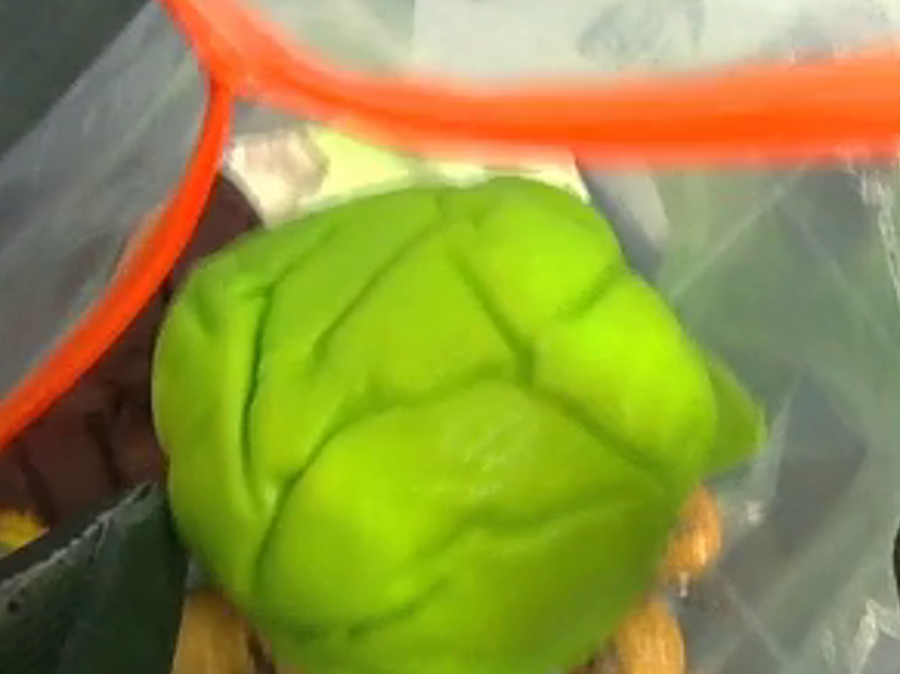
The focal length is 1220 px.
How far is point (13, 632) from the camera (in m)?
0.102
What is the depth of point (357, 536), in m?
0.127
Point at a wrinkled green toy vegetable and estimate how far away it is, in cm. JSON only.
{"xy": [440, 428], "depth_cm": 13.0}
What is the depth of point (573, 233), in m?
0.143
